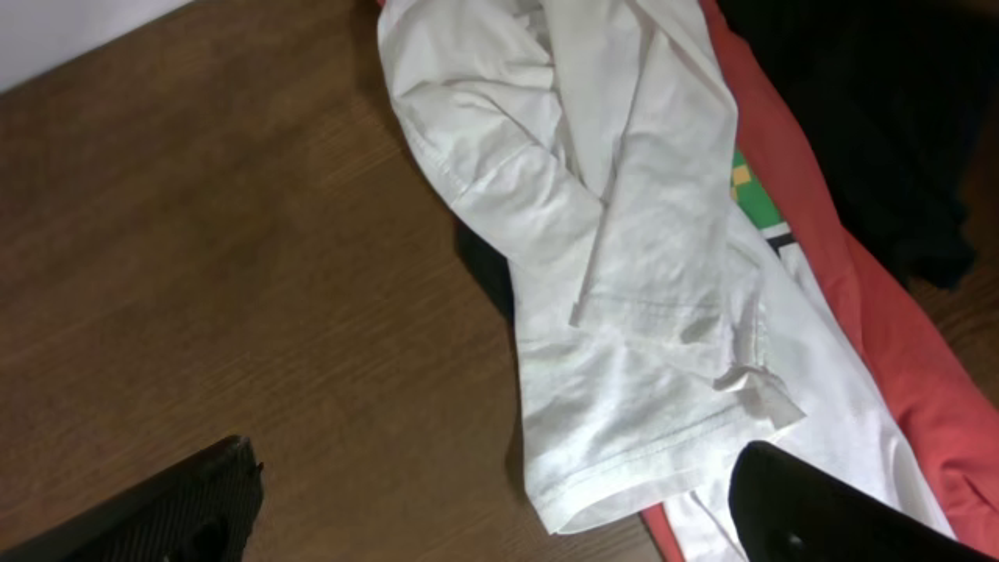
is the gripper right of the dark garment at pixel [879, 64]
no

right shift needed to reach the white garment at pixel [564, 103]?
yes

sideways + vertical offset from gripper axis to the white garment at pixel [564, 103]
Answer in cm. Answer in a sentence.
To line the gripper up with the white garment at pixel [564, 103] in its own frame, it should move 3.5 cm right and 4.4 cm up.

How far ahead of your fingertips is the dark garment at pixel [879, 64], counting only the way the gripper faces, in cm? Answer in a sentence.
Along the gripper's pointing direction, the dark garment at pixel [879, 64] lies ahead of the fingertips by 26.1 cm.

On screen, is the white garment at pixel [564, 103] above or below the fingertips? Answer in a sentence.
The white garment at pixel [564, 103] appears above the fingertips in the picture.

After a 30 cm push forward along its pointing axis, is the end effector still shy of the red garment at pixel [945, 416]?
no

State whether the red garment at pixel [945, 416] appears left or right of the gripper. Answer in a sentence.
Compared with the jaws, the red garment at pixel [945, 416] is off to the right.

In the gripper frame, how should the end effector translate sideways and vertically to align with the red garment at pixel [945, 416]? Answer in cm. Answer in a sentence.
The in-plane displacement from the gripper axis to the red garment at pixel [945, 416] amounts to 23.6 cm right and 10.4 cm down.

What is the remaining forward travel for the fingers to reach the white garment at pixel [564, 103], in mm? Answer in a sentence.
Projected onto the approach axis, the distance from the fingertips to the white garment at pixel [564, 103] comes to 211 mm.

